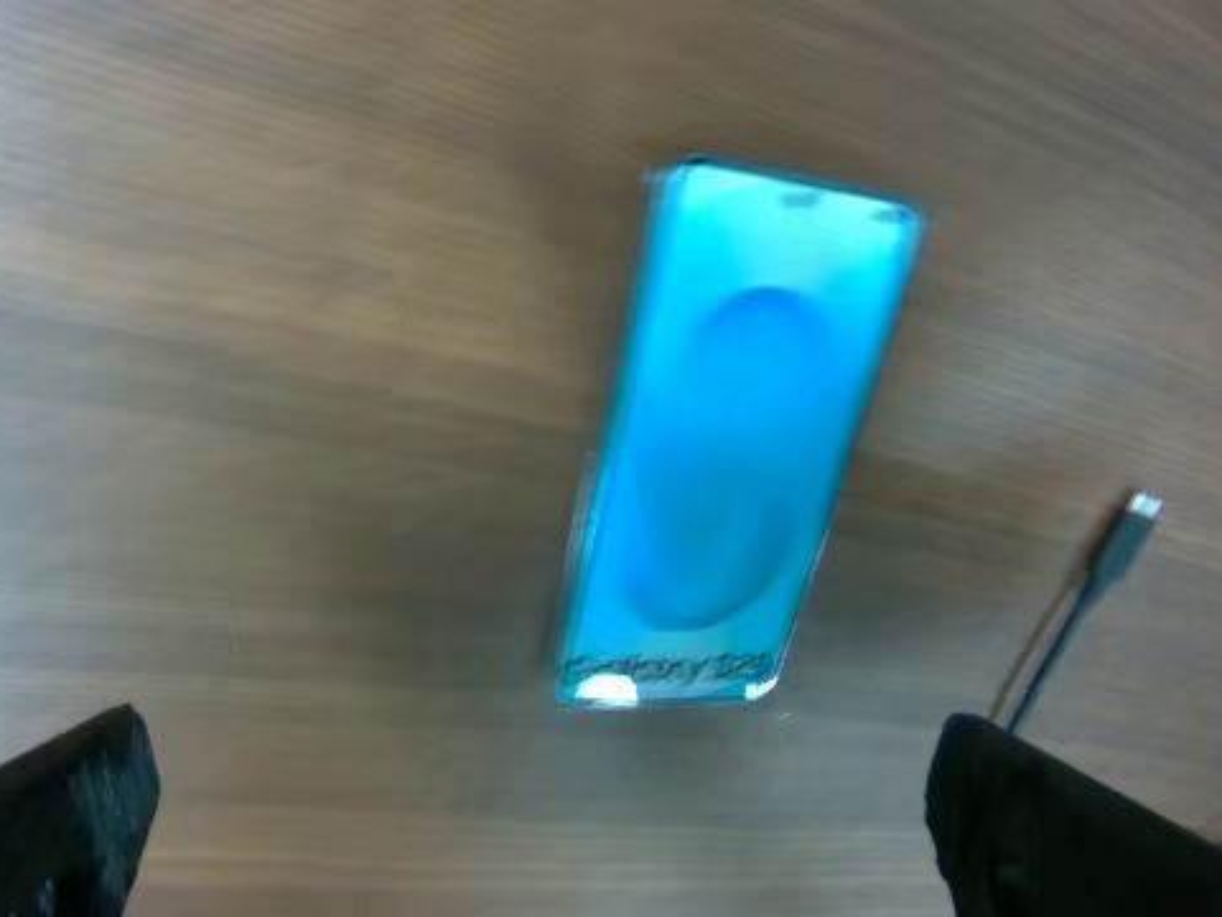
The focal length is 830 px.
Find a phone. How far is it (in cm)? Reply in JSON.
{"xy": [777, 255], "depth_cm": 19.1}
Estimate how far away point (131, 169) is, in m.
0.15
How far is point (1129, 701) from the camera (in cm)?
32.3
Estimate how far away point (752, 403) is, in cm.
20.5
